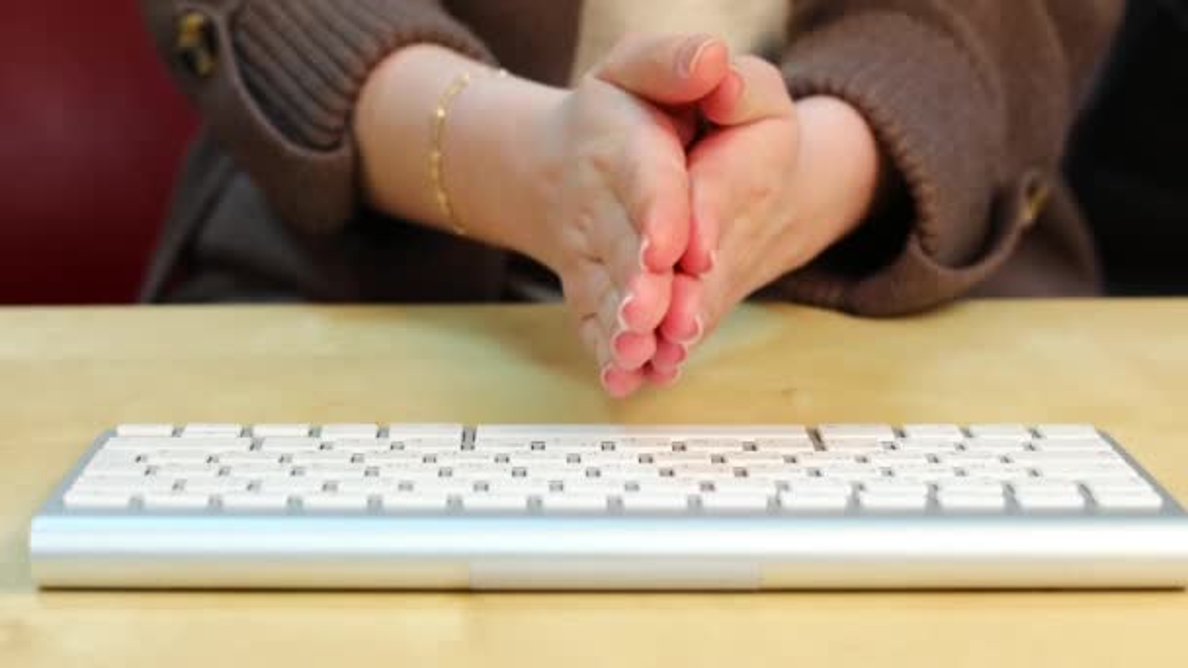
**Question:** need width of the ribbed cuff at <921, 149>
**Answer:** Roughly 10.6 centimeters

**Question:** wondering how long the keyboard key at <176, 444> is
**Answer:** Roughly 4.1 centimeters

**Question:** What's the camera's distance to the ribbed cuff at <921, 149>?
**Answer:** Roughly 76.4 centimeters

